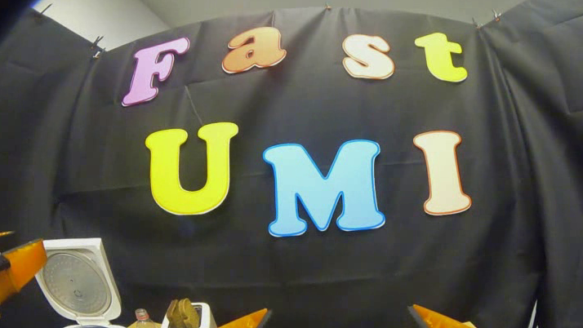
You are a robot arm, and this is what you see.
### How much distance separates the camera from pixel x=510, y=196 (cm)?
~69.5 cm

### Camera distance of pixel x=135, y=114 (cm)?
~88.3 cm

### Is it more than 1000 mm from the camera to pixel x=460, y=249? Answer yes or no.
No

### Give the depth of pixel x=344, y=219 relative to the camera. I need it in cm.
~73.6 cm

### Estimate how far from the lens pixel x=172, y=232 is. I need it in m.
~0.775 m

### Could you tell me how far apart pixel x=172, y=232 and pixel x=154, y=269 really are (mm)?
~176 mm

